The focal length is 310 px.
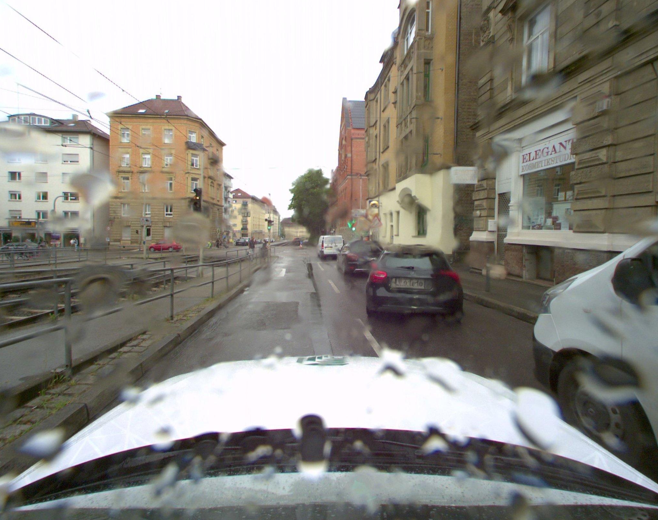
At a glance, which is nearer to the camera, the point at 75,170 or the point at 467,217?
the point at 467,217

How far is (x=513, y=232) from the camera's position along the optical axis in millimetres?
10017

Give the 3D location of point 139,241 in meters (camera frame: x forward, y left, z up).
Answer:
(45.28, 28.07, 2.72)

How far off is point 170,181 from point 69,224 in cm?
1583

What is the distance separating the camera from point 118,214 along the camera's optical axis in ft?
147

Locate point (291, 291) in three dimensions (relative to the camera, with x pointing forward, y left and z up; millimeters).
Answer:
(9304, 1121, -906)

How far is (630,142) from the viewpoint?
6355 mm

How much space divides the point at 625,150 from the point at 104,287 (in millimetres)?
14799

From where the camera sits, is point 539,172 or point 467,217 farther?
point 467,217

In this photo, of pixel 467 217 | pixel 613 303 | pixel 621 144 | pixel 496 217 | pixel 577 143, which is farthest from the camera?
pixel 467 217

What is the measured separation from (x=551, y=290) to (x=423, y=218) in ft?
53.7

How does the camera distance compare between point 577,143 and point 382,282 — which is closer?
point 382,282

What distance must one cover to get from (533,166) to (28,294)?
51.2 feet

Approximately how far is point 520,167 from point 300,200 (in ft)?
233

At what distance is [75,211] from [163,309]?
2014 inches

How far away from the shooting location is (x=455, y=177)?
37.1 ft

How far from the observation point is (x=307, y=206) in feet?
249

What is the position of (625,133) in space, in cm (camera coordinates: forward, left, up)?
(645, -605, 256)

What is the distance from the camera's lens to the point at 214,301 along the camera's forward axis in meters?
7.12

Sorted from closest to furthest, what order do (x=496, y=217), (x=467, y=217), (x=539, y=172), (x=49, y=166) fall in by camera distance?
(x=539, y=172), (x=496, y=217), (x=467, y=217), (x=49, y=166)

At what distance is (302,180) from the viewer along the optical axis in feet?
255

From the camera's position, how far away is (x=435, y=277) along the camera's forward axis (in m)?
5.56

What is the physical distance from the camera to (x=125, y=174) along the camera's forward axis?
4405cm
